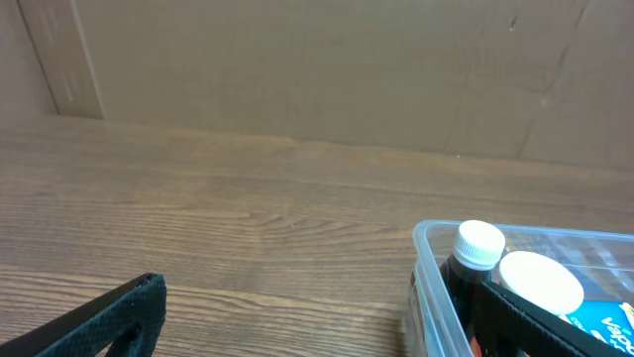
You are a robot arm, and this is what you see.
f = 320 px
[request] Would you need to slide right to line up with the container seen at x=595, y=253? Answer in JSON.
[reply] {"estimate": true}
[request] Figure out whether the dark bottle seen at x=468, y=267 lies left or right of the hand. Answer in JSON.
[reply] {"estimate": "right"}
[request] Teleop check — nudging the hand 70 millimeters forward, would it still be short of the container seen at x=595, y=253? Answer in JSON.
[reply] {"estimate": true}
